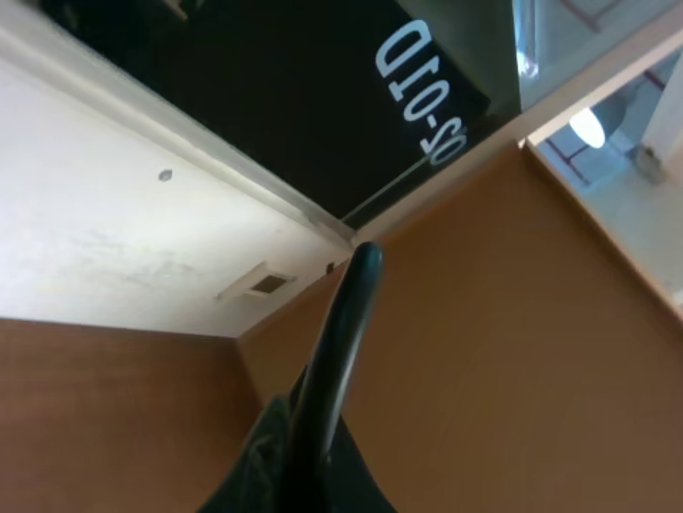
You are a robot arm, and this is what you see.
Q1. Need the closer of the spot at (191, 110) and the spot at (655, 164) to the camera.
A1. the spot at (191, 110)

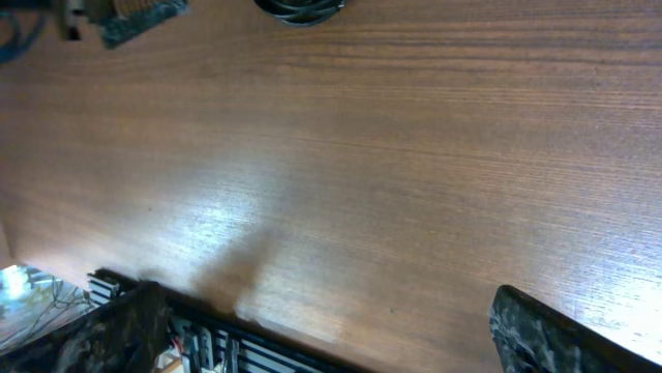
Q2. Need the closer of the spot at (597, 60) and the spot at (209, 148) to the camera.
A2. the spot at (597, 60)

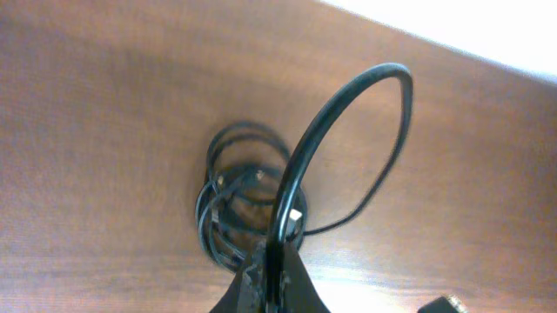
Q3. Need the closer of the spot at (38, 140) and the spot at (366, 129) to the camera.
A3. the spot at (38, 140)

